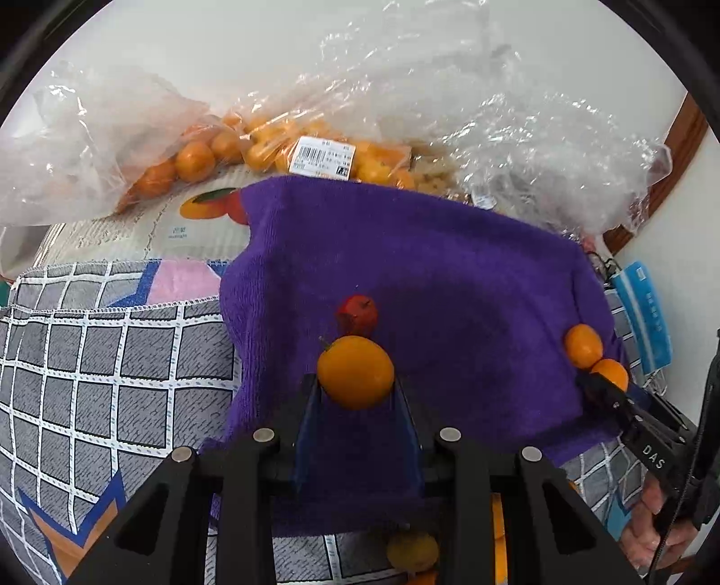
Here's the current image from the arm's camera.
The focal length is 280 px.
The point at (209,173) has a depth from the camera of 212 millimeters.
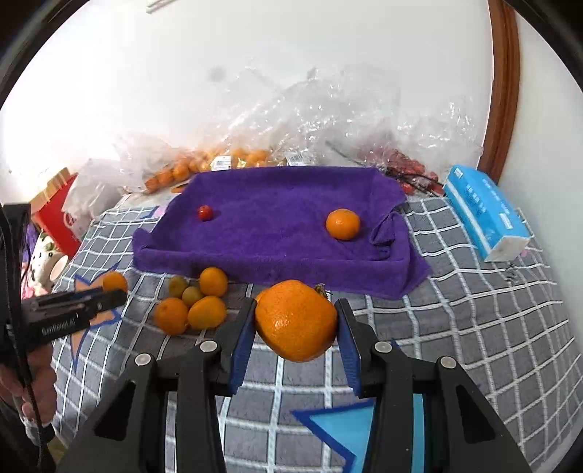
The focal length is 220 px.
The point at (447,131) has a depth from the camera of 322 millimeters.
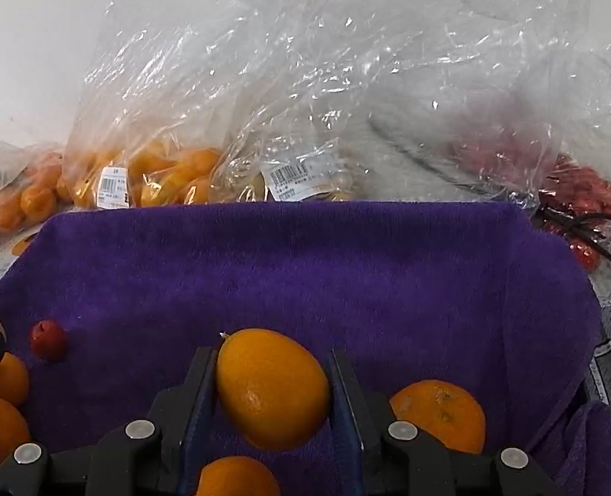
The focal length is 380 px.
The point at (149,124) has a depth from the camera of 280 millimeters.
